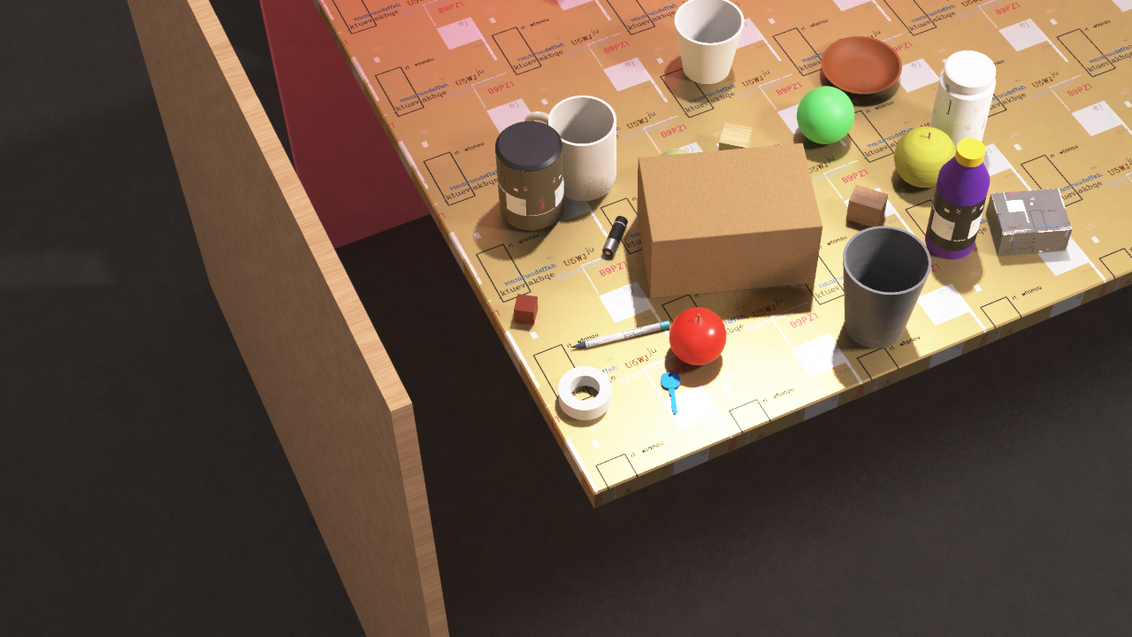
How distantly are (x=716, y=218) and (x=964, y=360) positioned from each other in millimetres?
1165

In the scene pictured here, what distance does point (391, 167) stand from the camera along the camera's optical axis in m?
3.045

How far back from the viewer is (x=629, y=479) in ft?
6.076

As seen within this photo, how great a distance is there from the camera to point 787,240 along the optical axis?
1.930 metres

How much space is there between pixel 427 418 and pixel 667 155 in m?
1.054

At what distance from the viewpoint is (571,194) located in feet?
6.788

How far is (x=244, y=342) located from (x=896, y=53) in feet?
3.861

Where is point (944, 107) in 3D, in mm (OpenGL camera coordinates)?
(428, 239, -2045)

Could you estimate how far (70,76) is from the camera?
3.400 m

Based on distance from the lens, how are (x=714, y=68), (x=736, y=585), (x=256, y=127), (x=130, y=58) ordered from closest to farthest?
(x=256, y=127), (x=714, y=68), (x=736, y=585), (x=130, y=58)

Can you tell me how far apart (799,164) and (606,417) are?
35.3 centimetres

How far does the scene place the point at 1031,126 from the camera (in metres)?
2.129

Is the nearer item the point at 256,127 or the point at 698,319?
the point at 256,127

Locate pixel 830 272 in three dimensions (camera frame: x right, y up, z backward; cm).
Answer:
(29.4, 5.1, -200.5)

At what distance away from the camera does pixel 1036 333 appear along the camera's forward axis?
299.6 cm

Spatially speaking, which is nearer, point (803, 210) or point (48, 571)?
point (803, 210)

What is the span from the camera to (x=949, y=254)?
200.6 centimetres
